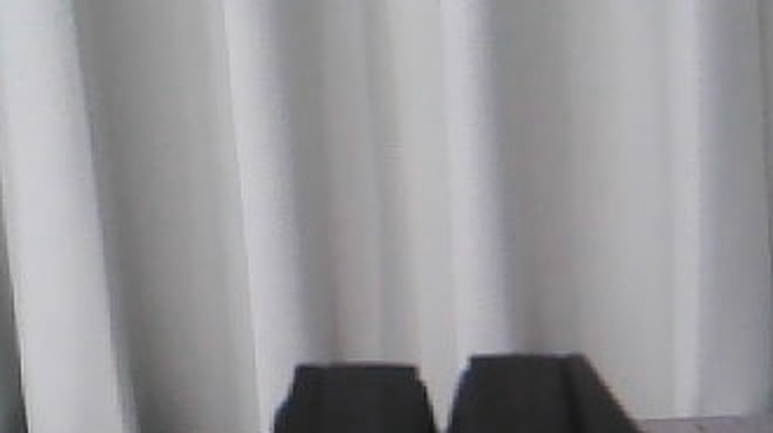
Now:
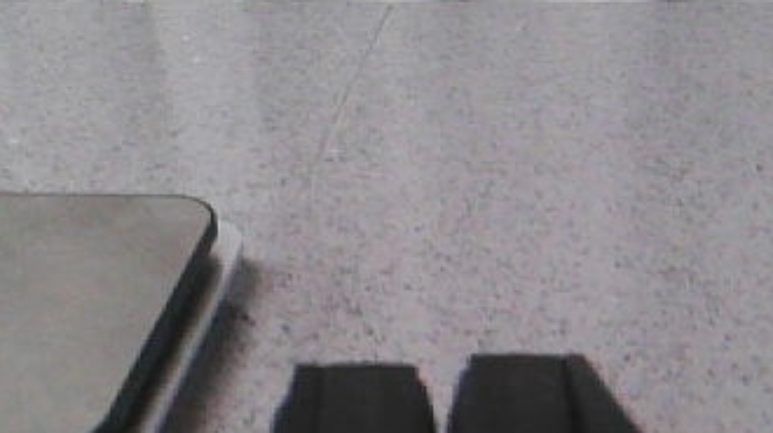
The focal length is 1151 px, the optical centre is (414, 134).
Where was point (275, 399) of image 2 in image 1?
out of view
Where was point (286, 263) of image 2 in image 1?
out of view
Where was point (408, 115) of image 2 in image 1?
out of view
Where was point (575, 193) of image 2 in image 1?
out of view
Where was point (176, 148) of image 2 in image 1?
out of view
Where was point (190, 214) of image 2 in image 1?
out of view
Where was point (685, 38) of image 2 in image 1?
out of view
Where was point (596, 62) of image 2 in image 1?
out of view
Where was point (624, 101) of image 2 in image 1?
out of view
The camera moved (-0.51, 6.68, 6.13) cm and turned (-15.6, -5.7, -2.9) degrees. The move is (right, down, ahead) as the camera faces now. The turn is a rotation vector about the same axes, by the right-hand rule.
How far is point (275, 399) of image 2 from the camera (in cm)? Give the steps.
In image 1: out of view, so can't triangulate
Estimated depth: about 38.8 cm
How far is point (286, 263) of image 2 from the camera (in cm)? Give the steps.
In image 1: out of view, so can't triangulate
Estimated depth: about 46.0 cm
